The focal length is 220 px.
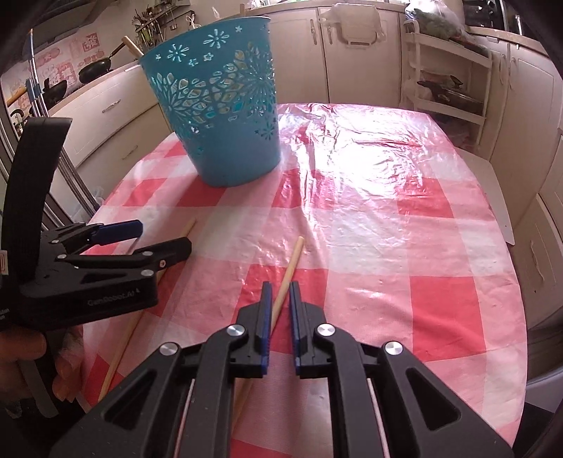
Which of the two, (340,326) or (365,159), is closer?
(340,326)

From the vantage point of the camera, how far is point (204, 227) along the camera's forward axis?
0.600 ft

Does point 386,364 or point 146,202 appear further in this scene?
point 146,202

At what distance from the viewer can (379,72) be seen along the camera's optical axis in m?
0.722

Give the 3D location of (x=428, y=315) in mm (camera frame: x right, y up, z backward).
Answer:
(87, -47, -99)

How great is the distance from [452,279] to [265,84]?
211 millimetres

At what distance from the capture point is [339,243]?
5.81 inches

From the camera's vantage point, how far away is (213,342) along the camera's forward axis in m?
0.068

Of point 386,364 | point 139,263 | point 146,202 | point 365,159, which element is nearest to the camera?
point 386,364

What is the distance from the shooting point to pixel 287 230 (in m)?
0.164

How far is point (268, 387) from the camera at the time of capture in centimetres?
9.3

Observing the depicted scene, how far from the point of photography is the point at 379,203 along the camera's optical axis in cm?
16.6

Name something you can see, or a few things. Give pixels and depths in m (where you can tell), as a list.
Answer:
- white shelf rack (450, 111)
- teal cut-out basket (225, 116): 0.154 m

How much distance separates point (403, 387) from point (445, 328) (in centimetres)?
7.4

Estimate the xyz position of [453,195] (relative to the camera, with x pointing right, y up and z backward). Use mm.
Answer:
(163, 39, -155)

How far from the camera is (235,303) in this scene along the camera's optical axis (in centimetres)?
13.1

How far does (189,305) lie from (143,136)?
1.435m

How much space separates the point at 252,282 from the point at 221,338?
6.9 cm
